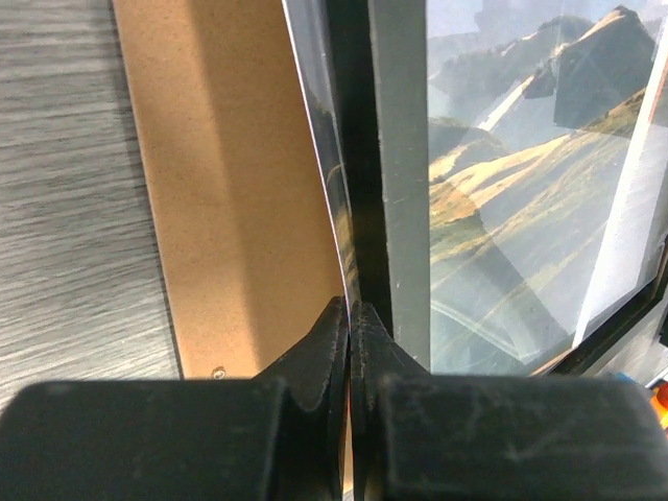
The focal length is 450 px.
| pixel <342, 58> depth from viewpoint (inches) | 5 |
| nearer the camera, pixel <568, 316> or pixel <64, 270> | pixel <64, 270> |
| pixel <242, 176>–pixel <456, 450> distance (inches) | 5 |
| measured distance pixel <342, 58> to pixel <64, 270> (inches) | 4 |
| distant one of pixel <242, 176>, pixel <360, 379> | pixel <242, 176> |
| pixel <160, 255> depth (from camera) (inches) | 6 |
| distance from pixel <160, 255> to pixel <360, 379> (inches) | 3 |
